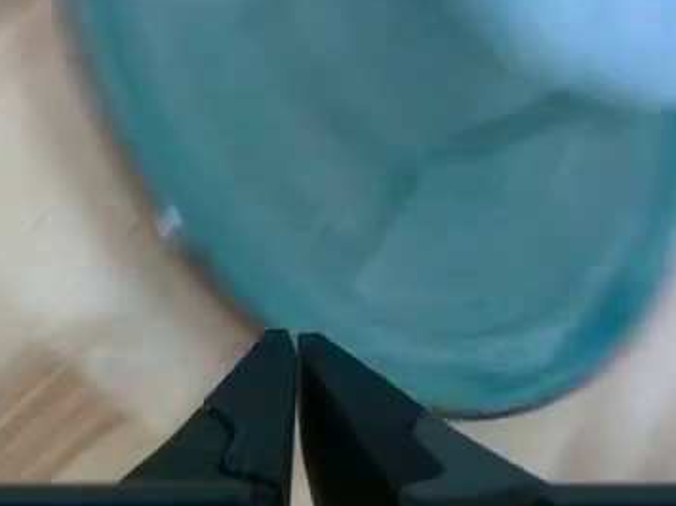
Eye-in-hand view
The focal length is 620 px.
[request] Measure how far the spot at (x=587, y=290) and the spot at (x=130, y=23) are from each other. Measure in cm. Reply in plain English.
[reply] Close to 18.9 cm.
[request] Tell me if the spot at (x=511, y=337) is nearer to the camera than 10 cm. (yes/no)
[reply] No
[request] Compute the norm of the vector from the spot at (x=579, y=305) to the spot at (x=174, y=288). Measure in cm. Reply in plain English.
[reply] Straight line: 15.8 cm.
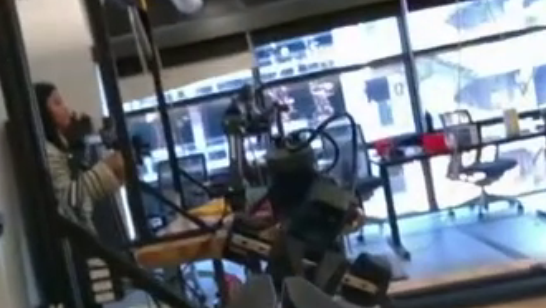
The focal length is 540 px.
[request] Measure how far the spot at (x=498, y=129) and the spot at (x=323, y=83) are from each other. Measure in cm. Reply in plain English.
[reply] Close to 139.2 cm.
[request] Tell me if the spot at (x=280, y=259) is nearer to the camera than 90 cm. (yes/no)
[reply] Yes
[request] Compute the norm of the vector from the spot at (x=427, y=158) to the spot at (x=217, y=30). Measure in cm. Reply in plain English.
[reply] Straight line: 191.5 cm.
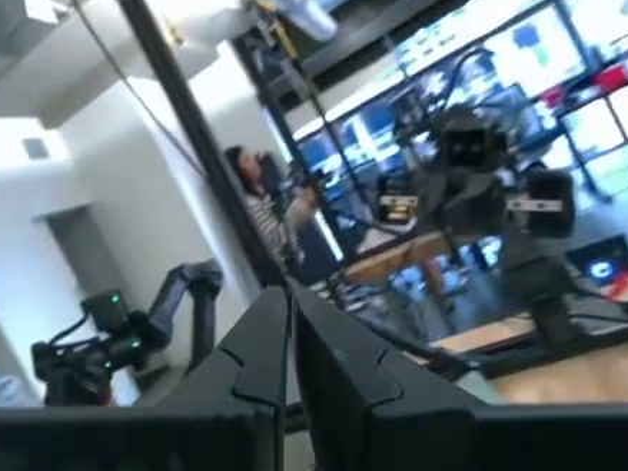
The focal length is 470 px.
[request] Measure how far the spot at (x=53, y=165) and the spot at (x=458, y=60) are from each other. Measure in cm. Reply in plain English.
[reply] Close to 362.7 cm.
[request] Tell me if the spot at (x=53, y=165) is nearer to the camera than 300 cm. (yes/no)
[reply] No
[request] Compute the norm of the vector from the spot at (x=100, y=186) to the spot at (x=170, y=88). Measure in cm. Reply in plain English.
[reply] Straight line: 377.9 cm.
